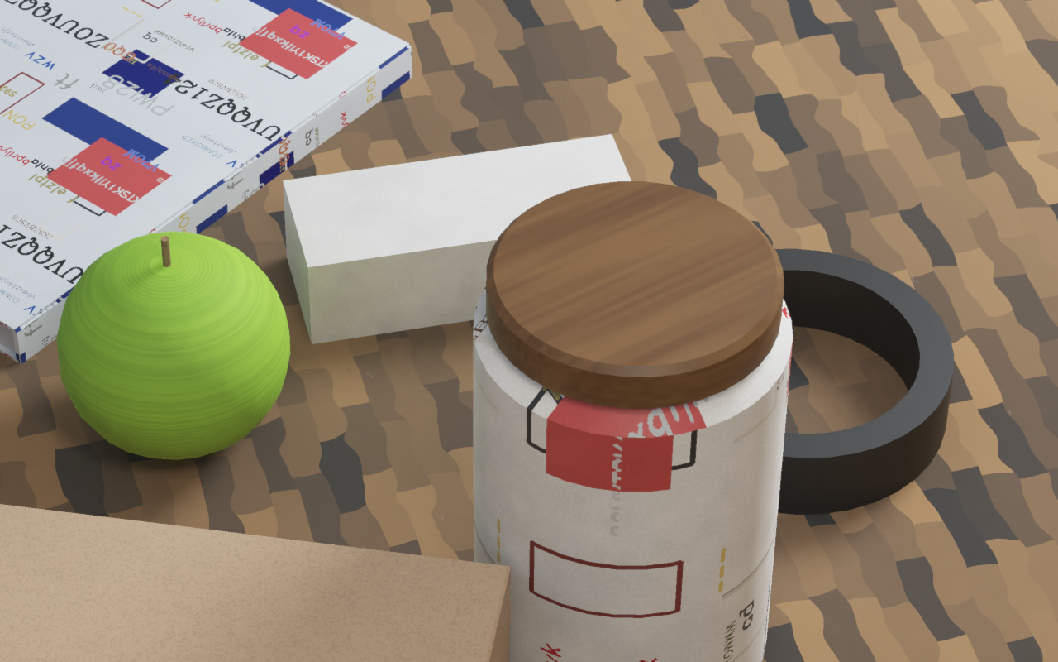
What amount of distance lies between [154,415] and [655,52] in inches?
11.07

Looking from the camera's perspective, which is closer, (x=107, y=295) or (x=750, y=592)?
(x=750, y=592)

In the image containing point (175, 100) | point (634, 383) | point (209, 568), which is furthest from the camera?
point (175, 100)

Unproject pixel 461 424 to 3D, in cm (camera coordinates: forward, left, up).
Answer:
(101.8, 2.1, -2.9)

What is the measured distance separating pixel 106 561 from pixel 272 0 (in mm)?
331

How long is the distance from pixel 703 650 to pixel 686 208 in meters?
0.12

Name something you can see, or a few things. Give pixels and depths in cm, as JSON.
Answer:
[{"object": "jar", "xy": [631, 425], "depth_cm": 83.7}]

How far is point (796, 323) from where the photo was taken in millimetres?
1054

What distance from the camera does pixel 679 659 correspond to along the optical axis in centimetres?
89.7

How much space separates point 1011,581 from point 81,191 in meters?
0.34

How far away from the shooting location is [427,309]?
3.437 feet

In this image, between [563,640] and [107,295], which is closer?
[563,640]

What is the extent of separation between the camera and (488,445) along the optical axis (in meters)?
0.87

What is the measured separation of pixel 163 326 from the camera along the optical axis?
0.96 m

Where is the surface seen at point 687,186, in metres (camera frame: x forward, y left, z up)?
(1.108, -0.054, 0.049)

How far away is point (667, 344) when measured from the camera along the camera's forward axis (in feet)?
2.73

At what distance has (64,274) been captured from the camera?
1048 millimetres

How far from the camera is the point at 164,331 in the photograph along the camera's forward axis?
961 millimetres
